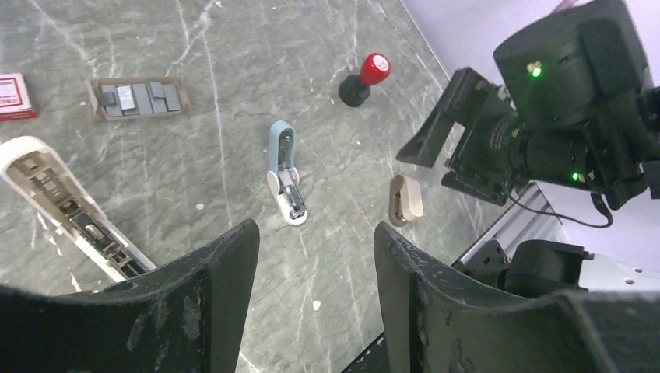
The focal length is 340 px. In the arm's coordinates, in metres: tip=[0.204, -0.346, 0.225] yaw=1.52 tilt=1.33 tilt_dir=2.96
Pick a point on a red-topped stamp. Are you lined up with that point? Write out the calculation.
Red-topped stamp: at (364, 77)
Spot straight below the gripper: (219, 283)
Error right in the image: about 0.134 m
Error up in the image: about 0.261 m
Image right, in the arm's axes = (cos(yaw), sin(yaw)) = (cos(1.52), sin(1.52)) = (0.051, 0.999)
Image up, in the arm's axes = (-sin(yaw), cos(yaw)) = (-0.999, 0.051)
Move = error right * image right + error up * image up = 0.134 * (0.051, 0.999) + 0.261 * (-0.999, 0.051) = (-0.254, 0.147) m
Target = tip + move = (0.204, -0.346) + (-0.254, 0.147) = (-0.050, -0.199) m
Length of the move = sqrt((-0.254)^2 + 0.147^2) = 0.293 m
Lined up (within 0.02 m)? 0.293 >= 0.02, so no
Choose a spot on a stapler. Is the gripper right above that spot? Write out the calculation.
Stapler: at (58, 200)
Spot straight below the gripper: (219, 283)
Error right in the image: about -0.127 m
Error up in the image: about 0.038 m
Image right, in the arm's axes = (cos(yaw), sin(yaw)) = (cos(1.52), sin(1.52)) = (0.051, 0.999)
Image up, in the arm's axes = (-sin(yaw), cos(yaw)) = (-0.999, 0.051)
Move = error right * image right + error up * image up = -0.127 * (0.051, 0.999) + 0.038 * (-0.999, 0.051) = (-0.044, -0.125) m
Target = tip + move = (0.204, -0.346) + (-0.044, -0.125) = (0.160, -0.471) m
Length of the move = sqrt((-0.044)^2 + (-0.125)^2) = 0.133 m
Lined up (within 0.02 m)? 0.133 >= 0.02, so no
